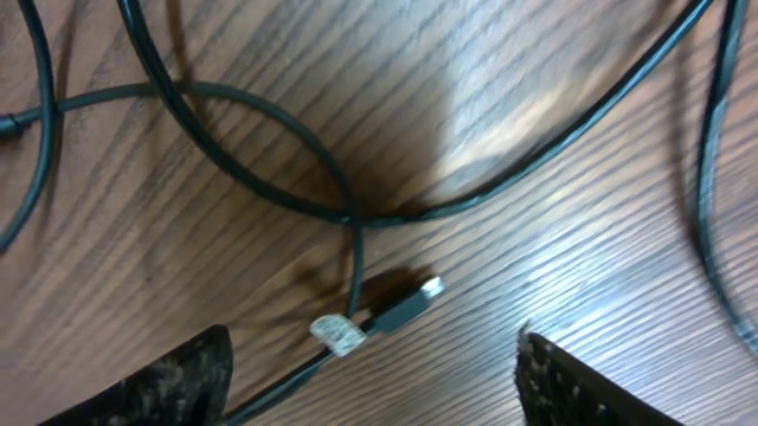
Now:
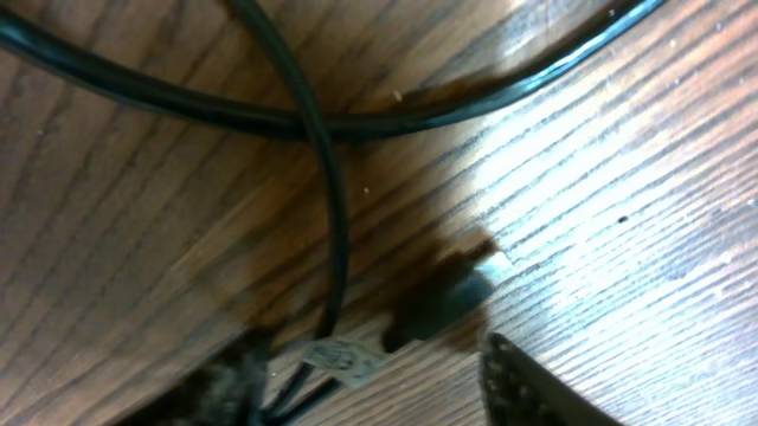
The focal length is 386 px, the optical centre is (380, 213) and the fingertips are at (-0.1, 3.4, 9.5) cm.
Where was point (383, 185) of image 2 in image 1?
[384, 251]
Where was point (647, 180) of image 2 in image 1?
[538, 262]
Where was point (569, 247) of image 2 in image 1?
[492, 300]
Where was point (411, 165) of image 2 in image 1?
[401, 241]
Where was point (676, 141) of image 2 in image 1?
[554, 240]
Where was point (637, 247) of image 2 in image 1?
[536, 304]
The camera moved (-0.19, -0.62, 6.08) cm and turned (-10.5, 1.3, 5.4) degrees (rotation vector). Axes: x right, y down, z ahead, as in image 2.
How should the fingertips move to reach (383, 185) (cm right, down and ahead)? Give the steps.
Same point in image 1: (384, 251)
Lens distortion: small
Corrected for the turn = (384, 251) rotated by (10.5, -1.3, -5.4) degrees = (375, 180)
Shift in x = 375 − 383 = -8 px, too small to triangulate
Estimated depth ≈ 7.8 cm
Right of the camera = (x − centre x) × depth ÷ focal length = (383 − 380) × 7.8 ÷ 386 = 0.1 cm
Down from the camera = (y − centre y) × depth ÷ focal length = (185 − 213) × 7.8 ÷ 386 = -0.6 cm
From the fingertips = (right, down, depth) − fingertips = (0.1, -0.6, 7.8) − (-0.1, 3.4, 9.5) = (0.2, -4.0, -1.7) cm
Between the fingers? no
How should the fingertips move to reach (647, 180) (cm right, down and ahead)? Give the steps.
Same point in image 1: (538, 262)
Lens distortion: small
Corrected for the turn = (538, 262) rotated by (10.5, -1.3, -5.4) degrees = (528, 176)
Shift in x = 528 − 647 = -119 px
Pixels from centre = 528 − 380 = 148 px
Depth = (focal length × move right − pixels from centre × move ahead) ÷ shift = (386 × (-0.19) − 148 × 6.08) ÷ (-119) = (-73.34 − 899.84) ÷ (-119) = -973.18 ÷ (-119) = 8.2 cm
Right of the camera = (x − centre x) × depth ÷ focal length = (647 − 380) × 8.2 ÷ 386 = 5.7 cm
Down from the camera = (y − centre y) × depth ÷ focal length = (180 − 213) × 8.2 ÷ 386 = -0.7 cm
From the fingertips = (right, down, depth) − fingertips = (5.7, -0.7, 8.2) − (-0.1, 3.4, 9.5) = (5.8, -4.1, -1.3) cm
Between the fingers? no
